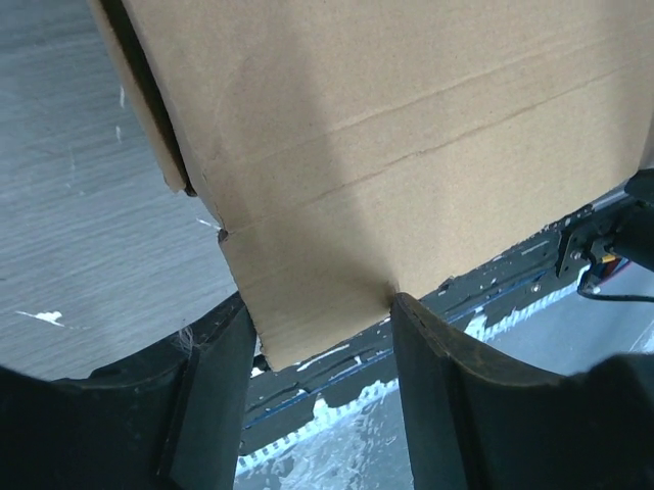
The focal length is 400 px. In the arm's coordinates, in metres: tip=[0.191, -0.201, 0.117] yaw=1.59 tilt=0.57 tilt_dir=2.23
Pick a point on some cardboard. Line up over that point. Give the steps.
Cardboard: at (373, 147)
Where the gripper would land: (321, 292)
Gap right in the picture ~ 0.017 m
Gap up in the picture ~ 0.053 m
Picture right, in the arm's axes = (cos(yaw), sin(yaw)) = (cos(1.59), sin(1.59)) = (-0.019, 1.000)
Picture up, in the arm's axes = (-sin(yaw), cos(yaw)) = (-1.000, -0.019)
Move = gap right * picture right + gap up * picture up = 0.017 * (-0.019, 1.000) + 0.053 * (-1.000, -0.019) = (-0.053, 0.016) m
New position = tip + move = (0.191, -0.201) + (-0.053, 0.016) = (0.138, -0.185) m
Distance to move = sqrt((-0.053)**2 + 0.016**2) = 0.055 m
Lined up before the move (within 0.02 m)? 0.055 >= 0.02, so no
